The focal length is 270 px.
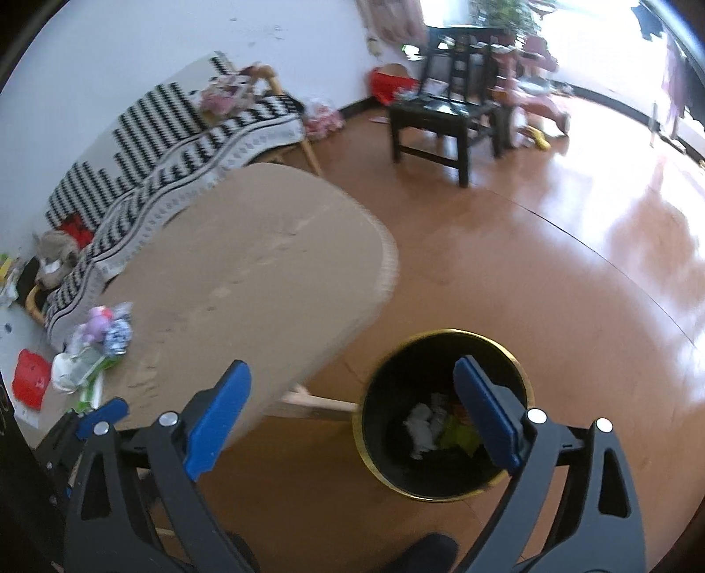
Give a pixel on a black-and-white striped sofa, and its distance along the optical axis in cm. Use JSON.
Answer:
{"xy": [176, 132], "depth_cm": 105.2}

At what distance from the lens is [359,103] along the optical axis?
1.799 meters

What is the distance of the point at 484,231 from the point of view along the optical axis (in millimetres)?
804

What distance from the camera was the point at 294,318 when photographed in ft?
0.777

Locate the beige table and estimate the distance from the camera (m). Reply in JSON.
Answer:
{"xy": [247, 265], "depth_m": 0.304}

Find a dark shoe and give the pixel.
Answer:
(423,551)

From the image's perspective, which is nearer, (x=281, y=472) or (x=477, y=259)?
(x=281, y=472)

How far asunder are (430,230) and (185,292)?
768 millimetres

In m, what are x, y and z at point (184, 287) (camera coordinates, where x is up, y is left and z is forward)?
(0.002, 0.238, 0.327)

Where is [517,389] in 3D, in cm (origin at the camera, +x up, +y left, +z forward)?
(-14.2, -23.1, 31.3)

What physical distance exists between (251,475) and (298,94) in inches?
82.39

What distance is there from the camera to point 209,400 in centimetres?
7.9

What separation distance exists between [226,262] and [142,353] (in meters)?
0.179

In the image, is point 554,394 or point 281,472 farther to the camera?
point 281,472

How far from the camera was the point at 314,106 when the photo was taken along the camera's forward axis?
152.9 cm

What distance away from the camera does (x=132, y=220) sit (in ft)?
2.549

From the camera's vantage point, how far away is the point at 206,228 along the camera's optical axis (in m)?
0.410

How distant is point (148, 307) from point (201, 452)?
39.0 centimetres

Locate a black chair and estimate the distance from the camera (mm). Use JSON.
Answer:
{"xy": [445, 115], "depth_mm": 816}

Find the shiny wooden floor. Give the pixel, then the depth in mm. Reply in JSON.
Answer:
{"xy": [551, 287], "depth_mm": 615}

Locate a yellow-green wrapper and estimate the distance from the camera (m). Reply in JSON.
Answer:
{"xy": [458, 437], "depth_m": 0.451}

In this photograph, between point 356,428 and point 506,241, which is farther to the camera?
point 506,241

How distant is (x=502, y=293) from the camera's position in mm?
661
